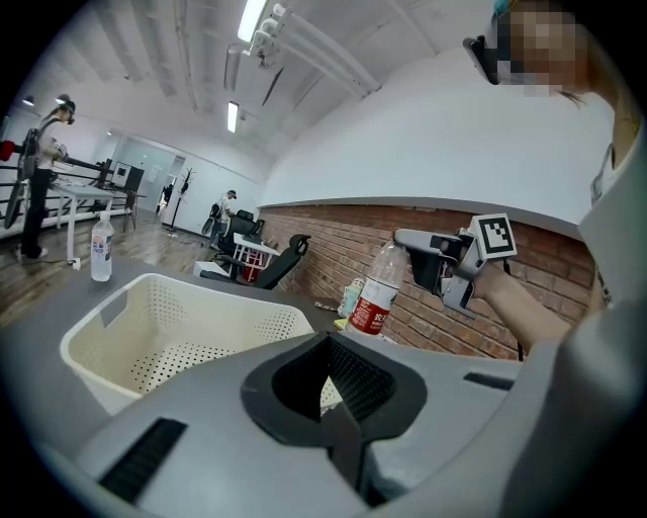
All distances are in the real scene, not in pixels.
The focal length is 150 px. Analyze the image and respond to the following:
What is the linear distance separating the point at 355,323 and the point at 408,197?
661mm

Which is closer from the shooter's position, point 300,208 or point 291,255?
point 291,255

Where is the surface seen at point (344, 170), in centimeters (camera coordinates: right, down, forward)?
(15.3, -68.5, 110.7)

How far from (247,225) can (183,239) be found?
1.90 metres

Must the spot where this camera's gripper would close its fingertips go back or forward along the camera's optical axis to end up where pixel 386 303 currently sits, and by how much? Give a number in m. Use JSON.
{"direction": "forward", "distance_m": 0.124}

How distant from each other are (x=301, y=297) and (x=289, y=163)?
9.077ft

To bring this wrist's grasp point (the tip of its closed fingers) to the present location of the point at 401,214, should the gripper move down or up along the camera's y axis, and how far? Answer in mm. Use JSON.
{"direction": "up", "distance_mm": 291}

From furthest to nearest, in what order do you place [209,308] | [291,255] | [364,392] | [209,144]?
[209,144] → [291,255] → [209,308] → [364,392]

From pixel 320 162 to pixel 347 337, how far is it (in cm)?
176.5

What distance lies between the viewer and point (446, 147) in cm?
51.0

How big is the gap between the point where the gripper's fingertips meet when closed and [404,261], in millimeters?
187

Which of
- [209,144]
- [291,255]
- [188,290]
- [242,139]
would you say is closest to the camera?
[188,290]

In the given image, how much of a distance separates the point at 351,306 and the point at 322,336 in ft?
2.32

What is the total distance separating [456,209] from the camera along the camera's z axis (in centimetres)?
53.0

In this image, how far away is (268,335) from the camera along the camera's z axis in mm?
346

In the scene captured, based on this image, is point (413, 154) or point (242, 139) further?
point (242, 139)

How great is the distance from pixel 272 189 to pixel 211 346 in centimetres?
334.2

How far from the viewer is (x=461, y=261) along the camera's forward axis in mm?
182

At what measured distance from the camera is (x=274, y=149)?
12.097ft

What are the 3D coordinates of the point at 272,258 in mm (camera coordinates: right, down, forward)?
(-753, 17, 2137)

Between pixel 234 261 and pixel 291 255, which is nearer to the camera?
pixel 291 255

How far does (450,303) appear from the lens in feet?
0.63

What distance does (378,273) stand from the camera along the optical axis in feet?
0.79

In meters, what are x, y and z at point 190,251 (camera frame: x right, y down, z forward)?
(-2.750, -0.121, 2.549)

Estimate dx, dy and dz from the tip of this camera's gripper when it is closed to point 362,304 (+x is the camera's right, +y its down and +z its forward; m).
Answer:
(0.055, 0.025, 0.136)

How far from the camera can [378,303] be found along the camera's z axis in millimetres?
235

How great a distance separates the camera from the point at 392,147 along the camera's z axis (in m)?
0.77
